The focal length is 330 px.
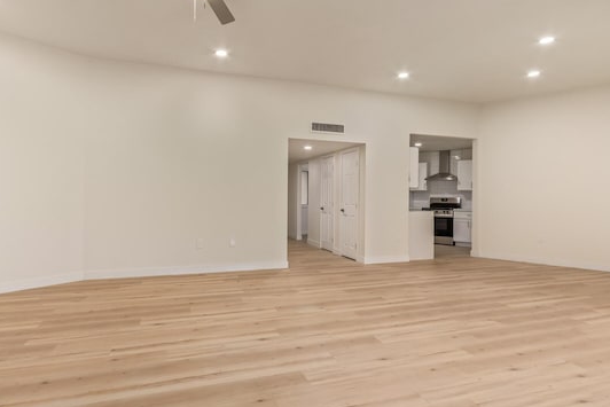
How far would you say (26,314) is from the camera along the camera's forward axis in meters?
3.13

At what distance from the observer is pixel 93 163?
4528 mm

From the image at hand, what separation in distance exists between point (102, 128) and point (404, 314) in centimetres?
455

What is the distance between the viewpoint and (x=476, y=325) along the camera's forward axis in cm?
317

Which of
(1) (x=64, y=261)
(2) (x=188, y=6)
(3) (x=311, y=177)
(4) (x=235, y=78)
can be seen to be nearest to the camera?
(2) (x=188, y=6)

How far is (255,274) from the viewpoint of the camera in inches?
199

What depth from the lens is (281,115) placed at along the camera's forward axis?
5.47 metres

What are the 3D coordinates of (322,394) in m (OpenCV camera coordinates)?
(0.10, 1.11, 1.96)

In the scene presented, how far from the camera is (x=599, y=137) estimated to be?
19.1ft

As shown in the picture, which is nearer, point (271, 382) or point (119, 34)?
point (271, 382)

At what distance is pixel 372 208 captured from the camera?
611cm

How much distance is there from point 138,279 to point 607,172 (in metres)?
7.57

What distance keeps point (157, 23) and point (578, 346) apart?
16.4ft

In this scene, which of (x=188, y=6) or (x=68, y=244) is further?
(x=68, y=244)

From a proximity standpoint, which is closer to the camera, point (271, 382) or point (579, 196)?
point (271, 382)

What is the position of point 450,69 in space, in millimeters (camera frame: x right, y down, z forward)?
(2138, -1992, 5033)

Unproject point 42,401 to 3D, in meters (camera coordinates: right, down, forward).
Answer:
(-1.45, 1.09, 1.79)

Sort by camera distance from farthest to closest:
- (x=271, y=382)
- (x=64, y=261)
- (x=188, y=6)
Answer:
(x=64, y=261)
(x=188, y=6)
(x=271, y=382)

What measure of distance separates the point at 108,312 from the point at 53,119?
2731 millimetres

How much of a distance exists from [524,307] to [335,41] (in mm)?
3701

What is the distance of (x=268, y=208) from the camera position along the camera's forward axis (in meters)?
5.43

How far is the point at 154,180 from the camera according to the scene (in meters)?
4.82

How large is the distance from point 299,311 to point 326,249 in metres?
4.35
